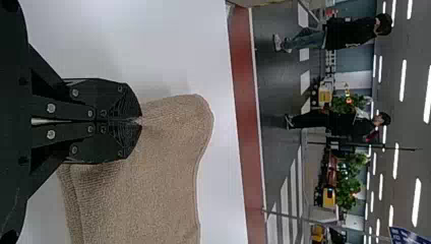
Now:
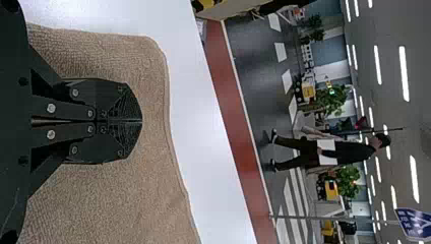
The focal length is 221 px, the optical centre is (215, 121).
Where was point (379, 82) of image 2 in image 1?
[400, 99]
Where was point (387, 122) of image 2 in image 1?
[400, 141]
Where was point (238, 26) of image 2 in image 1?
[265, 18]
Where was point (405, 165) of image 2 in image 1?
[409, 187]
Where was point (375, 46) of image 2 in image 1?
[404, 60]
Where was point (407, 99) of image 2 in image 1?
[426, 120]
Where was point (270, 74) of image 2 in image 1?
[289, 72]
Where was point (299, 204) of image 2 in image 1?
[293, 204]
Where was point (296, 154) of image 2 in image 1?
[300, 156]
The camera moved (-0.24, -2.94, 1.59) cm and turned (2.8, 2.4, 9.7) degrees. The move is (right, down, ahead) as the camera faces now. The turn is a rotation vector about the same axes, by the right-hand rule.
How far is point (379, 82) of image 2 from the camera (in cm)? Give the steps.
Same point in image 1: (400, 99)
Lens distortion: small
With the camera's turn undone = (400, 99) rotated by (-2.8, -2.4, -9.7) degrees = (379, 82)
Parallax in x = 379 - 379 = 0 px, too small to triangulate
Depth ≈ 719.7 cm
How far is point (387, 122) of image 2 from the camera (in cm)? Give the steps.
Same point in image 1: (400, 141)
Lens distortion: small
With the camera's turn undone = (400, 141) rotated by (-2.8, -2.4, -9.7) degrees = (387, 121)
Parallax in y = 121 - 122 = -1 px, too small to triangulate
Depth ≈ 709.1 cm
